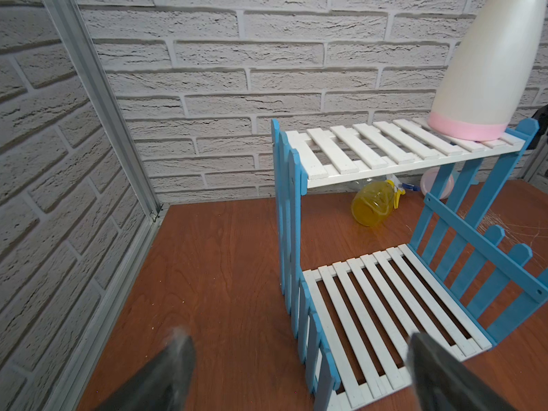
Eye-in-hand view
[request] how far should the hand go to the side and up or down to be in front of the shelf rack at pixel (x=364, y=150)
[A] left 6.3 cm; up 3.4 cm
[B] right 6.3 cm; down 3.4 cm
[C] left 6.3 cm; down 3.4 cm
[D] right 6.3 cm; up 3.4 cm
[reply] D
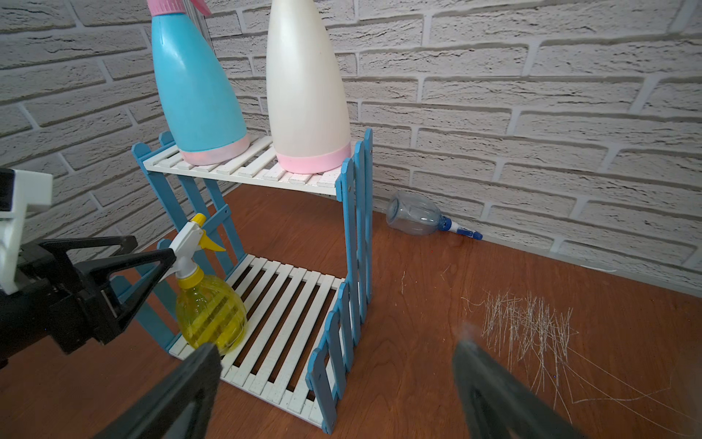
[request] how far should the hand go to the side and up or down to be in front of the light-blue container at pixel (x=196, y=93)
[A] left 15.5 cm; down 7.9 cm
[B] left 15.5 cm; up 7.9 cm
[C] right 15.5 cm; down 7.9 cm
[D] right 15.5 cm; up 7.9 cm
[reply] B
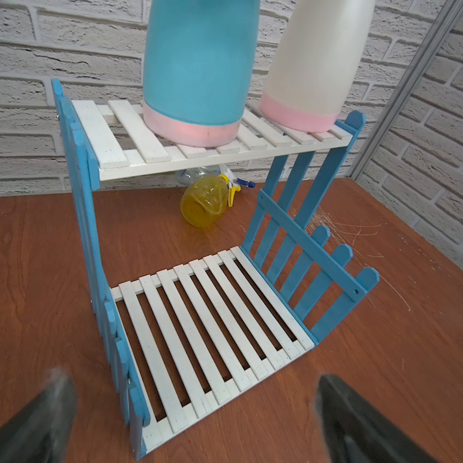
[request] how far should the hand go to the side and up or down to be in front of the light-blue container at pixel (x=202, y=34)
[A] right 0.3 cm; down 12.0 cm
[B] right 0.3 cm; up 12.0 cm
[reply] B
